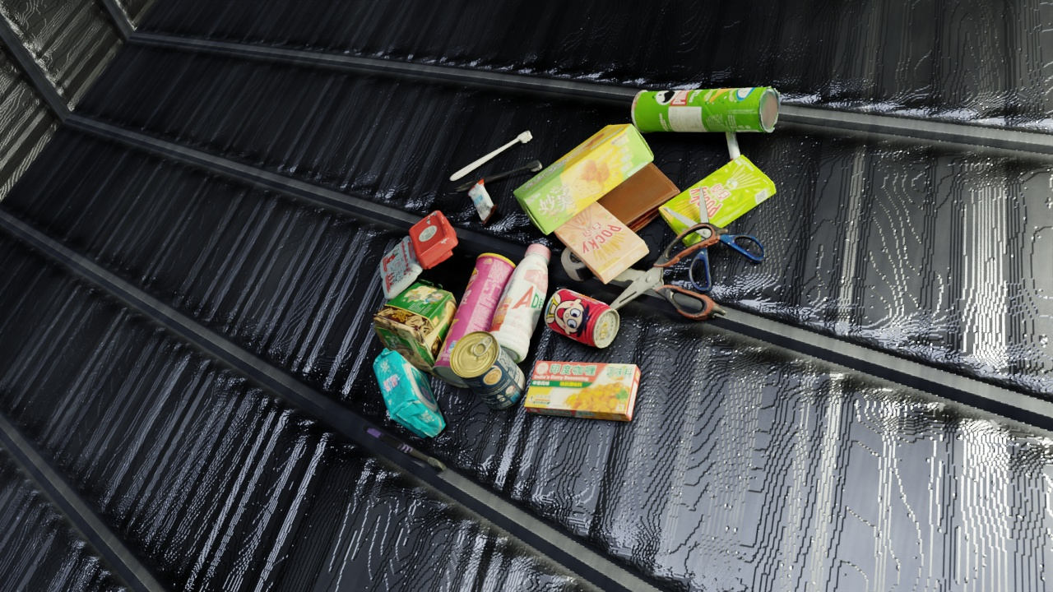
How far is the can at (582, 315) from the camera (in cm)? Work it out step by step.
Edge pixels: (547, 305), (617, 332)
Actual size across the view ≈ 11.1 cm
Apparent size = √((617 − 547)² + (332 − 305)²) = 75 px
Focal length ≈ 750 px
Depth = focal length × actual size ÷ apparent size = 750 × 11.1 ÷ 75 = 111.0 cm
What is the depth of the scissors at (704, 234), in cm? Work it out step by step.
Edge pixels: (666, 208), (711, 289)
Actual size across the view ≈ 13.5 cm
Apparent size = √((711 − 666)² + (289 − 208)²) = 93 px
Depth = focal length × actual size ÷ apparent size = 750 × 13.5 ÷ 93 = 108.9 cm
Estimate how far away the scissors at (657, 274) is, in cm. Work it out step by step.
Edge pixels: (609, 308), (721, 309)
Actual size across the view ≈ 16.5 cm
Apparent size = √((721 − 609)² + (309 − 308)²) = 112 px
Depth = focal length × actual size ÷ apparent size = 750 × 16.5 ÷ 112 = 110.5 cm
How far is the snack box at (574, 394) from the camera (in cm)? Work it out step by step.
Edge pixels: (528, 385), (636, 393)
Actual size across the view ≈ 15.3 cm
Apparent size = √((636 − 528)² + (393 − 385)²) = 108 px
Depth = focal length × actual size ÷ apparent size = 750 × 15.3 ÷ 108 = 106.2 cm
